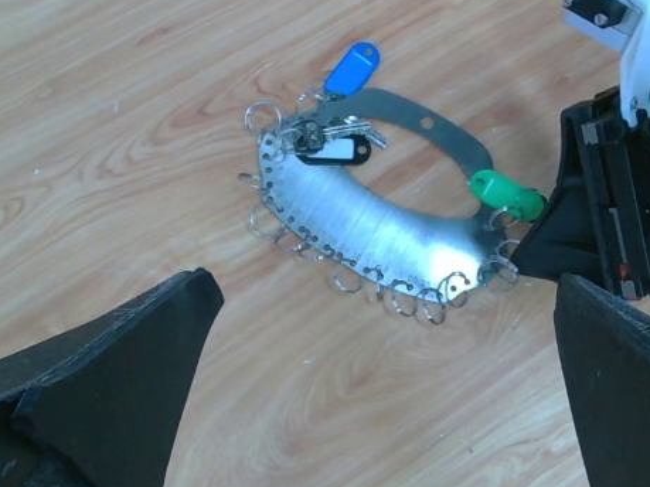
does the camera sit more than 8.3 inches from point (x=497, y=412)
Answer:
yes
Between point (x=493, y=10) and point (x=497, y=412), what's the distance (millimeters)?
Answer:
276 millimeters
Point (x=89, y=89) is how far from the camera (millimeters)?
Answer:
419 millimeters
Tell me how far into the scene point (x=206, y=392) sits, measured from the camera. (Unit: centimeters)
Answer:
37.1 centimeters
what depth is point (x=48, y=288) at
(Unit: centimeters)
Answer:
38.9 centimeters
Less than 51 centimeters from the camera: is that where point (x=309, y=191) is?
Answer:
yes
